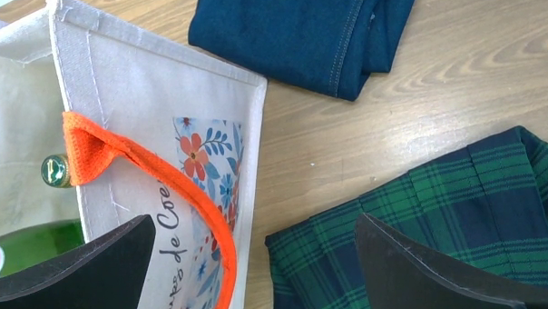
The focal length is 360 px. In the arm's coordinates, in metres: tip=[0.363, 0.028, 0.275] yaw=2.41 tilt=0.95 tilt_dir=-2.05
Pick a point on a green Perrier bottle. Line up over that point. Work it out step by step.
Green Perrier bottle: pixel (14, 251)
Where the gripper would land: (339, 200)
Offset right in the image ≈ -0.196 m
Offset up in the image ≈ -0.028 m
Image right, in the arm's axes = (cos(yaw), sin(yaw)) = (cos(2.41), sin(2.41)) = (-0.744, 0.668)
Image up, in the arm's axes = (-sin(yaw), cos(yaw)) = (-0.668, -0.744)
Move = offset right · image right + offset up · image up = -0.196 · (-0.744, 0.668) + (-0.028) · (-0.668, -0.744) = (0.165, -0.110) m
Goal = tip + move = (0.363, 0.028) + (0.165, -0.110) = (0.528, -0.082) m
Length of the move = √(0.165² + (-0.110)²) = 0.198 m
Lined up before the move (within 0.02 m)? 0.198 ≥ 0.02, so no
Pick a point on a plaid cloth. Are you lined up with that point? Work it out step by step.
Plaid cloth: pixel (478, 204)
Where the gripper would land: (339, 200)
Offset right in the image ≈ 0.130 m
Offset up in the image ≈ -0.004 m
Image right, in the arm's axes = (cos(yaw), sin(yaw)) = (cos(2.41), sin(2.41)) = (-0.744, 0.668)
Image up, in the arm's axes = (-sin(yaw), cos(yaw)) = (-0.668, -0.744)
Move = offset right · image right + offset up · image up = 0.130 · (-0.744, 0.668) + (-0.004) · (-0.668, -0.744) = (-0.094, 0.090) m
Goal = tip + move = (0.363, 0.028) + (-0.094, 0.090) = (0.269, 0.118) m
Length of the move = √((-0.094)² + 0.090²) = 0.130 m
Lined up (within 0.02 m)? 0.130 ≥ 0.02, so no
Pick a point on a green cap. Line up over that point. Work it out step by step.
Green cap: pixel (55, 171)
Where the gripper would land: (339, 200)
Offset right in the image ≈ -0.195 m
Offset up in the image ≈ 0.030 m
Image right, in the arm's axes = (cos(yaw), sin(yaw)) = (cos(2.41), sin(2.41)) = (-0.744, 0.668)
Image up, in the arm's axes = (-sin(yaw), cos(yaw)) = (-0.668, -0.744)
Move = offset right · image right + offset up · image up = -0.195 · (-0.744, 0.668) + 0.030 · (-0.668, -0.744) = (0.125, -0.153) m
Goal = tip + move = (0.363, 0.028) + (0.125, -0.153) = (0.488, -0.125) m
Length of the move = √(0.125² + (-0.153)²) = 0.198 m
Lined up before the move (within 0.02 m)? 0.198 ≥ 0.02, so no
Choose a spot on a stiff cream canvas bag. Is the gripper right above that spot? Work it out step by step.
Stiff cream canvas bag: pixel (158, 132)
Where the gripper would land: (339, 200)
Offset right in the image ≈ -0.100 m
Offset up in the image ≈ 0.055 m
Image right, in the arm's axes = (cos(yaw), sin(yaw)) = (cos(2.41), sin(2.41)) = (-0.744, 0.668)
Image up, in the arm's axes = (-sin(yaw), cos(yaw)) = (-0.668, -0.744)
Move = offset right · image right + offset up · image up = -0.100 · (-0.744, 0.668) + 0.055 · (-0.668, -0.744) = (0.038, -0.108) m
Goal = tip + move = (0.363, 0.028) + (0.038, -0.108) = (0.401, -0.080) m
Length of the move = √(0.038² + (-0.108)²) = 0.114 m
Lined up (within 0.02 m)? 0.114 ≥ 0.02, so no
